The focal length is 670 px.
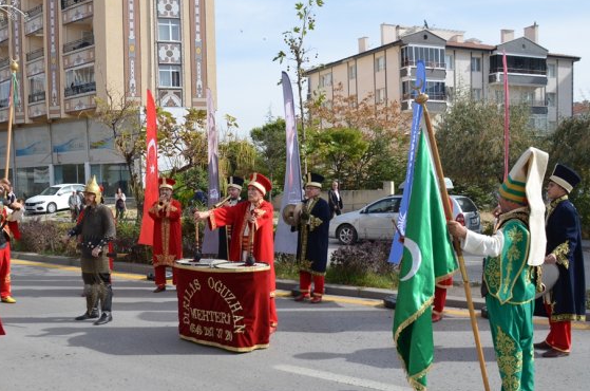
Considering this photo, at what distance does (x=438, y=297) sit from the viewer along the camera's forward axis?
28.8 ft

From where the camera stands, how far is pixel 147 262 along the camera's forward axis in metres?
14.3

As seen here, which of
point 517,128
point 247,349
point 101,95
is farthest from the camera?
point 101,95

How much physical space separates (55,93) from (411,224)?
39.8 metres

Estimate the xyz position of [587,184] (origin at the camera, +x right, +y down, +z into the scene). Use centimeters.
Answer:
(898, -33, 2095)

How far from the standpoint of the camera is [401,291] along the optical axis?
15.5 feet

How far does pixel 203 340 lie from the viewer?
742 cm

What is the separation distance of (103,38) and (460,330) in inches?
1335

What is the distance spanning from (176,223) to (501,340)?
724cm

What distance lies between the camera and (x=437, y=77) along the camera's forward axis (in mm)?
53409

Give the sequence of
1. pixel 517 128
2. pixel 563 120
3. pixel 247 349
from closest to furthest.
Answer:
pixel 247 349 → pixel 563 120 → pixel 517 128

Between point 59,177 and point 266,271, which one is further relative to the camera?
point 59,177

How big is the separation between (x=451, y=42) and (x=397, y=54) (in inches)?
202

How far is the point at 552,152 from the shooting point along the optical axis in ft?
71.2

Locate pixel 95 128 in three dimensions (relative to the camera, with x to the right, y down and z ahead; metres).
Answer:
(-12.05, -4.05, 39.77)

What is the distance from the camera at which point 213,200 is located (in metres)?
13.0

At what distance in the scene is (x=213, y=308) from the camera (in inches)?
285

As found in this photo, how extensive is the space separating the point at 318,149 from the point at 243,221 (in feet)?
33.5

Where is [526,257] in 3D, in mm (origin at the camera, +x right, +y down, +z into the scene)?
(1700, 457, 4980)

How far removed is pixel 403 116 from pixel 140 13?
681 inches

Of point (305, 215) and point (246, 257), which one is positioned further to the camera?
point (305, 215)

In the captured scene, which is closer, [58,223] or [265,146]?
[58,223]

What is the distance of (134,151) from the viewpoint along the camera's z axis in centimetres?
1624
